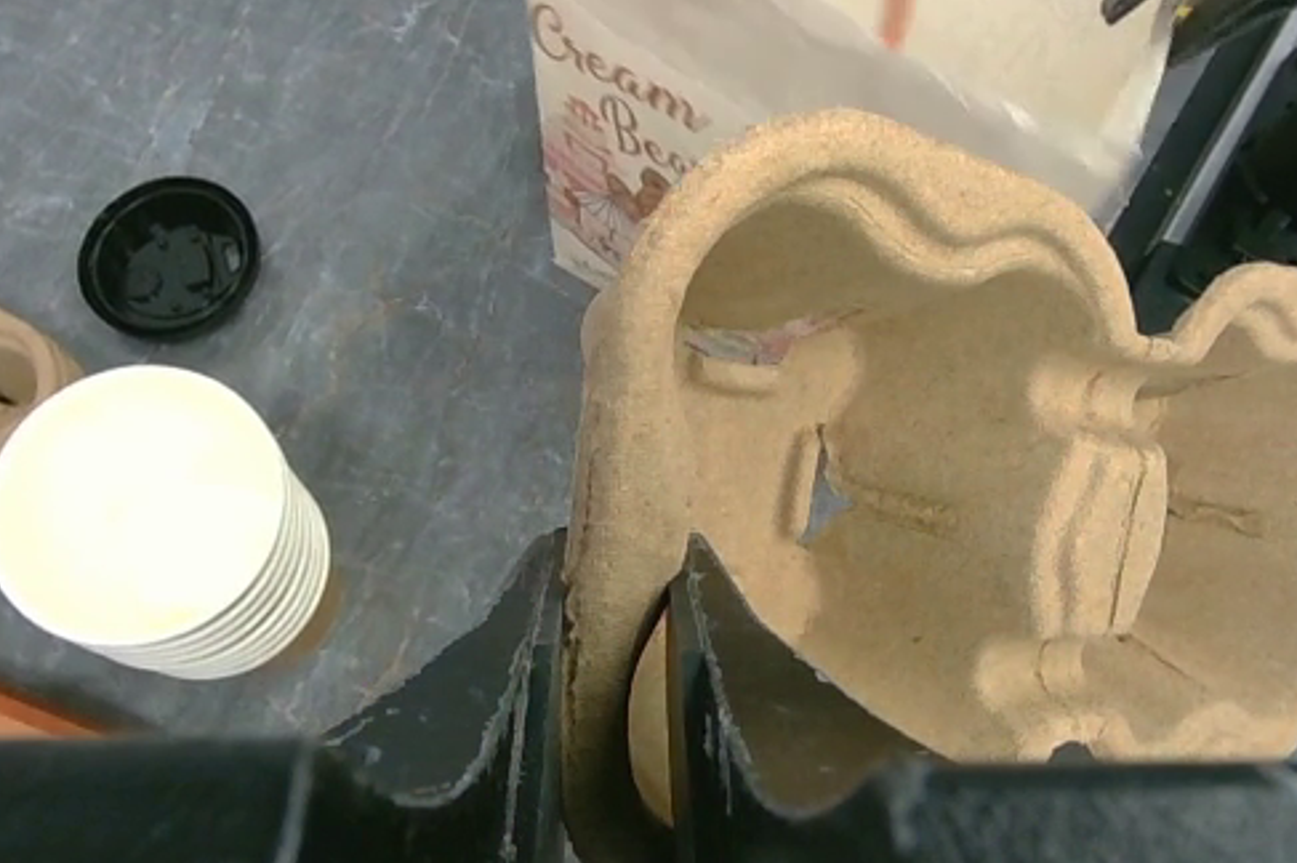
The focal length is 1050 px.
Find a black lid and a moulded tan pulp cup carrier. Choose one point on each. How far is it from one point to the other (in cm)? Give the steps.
Black lid: pixel (171, 254), depth: about 54.1 cm
Moulded tan pulp cup carrier: pixel (1101, 534), depth: about 16.9 cm
Offset in the image plane: about 33.4 cm
Depth offset = 54.1 - 16.9 = 37.2 cm
Straight-line distance = sqrt(offset in the image plane^2 + depth offset^2) = sqrt(33.4^2 + 37.2^2) = 50.0 cm
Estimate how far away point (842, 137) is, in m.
0.125
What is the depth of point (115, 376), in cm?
32.8
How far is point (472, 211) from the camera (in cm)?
56.5
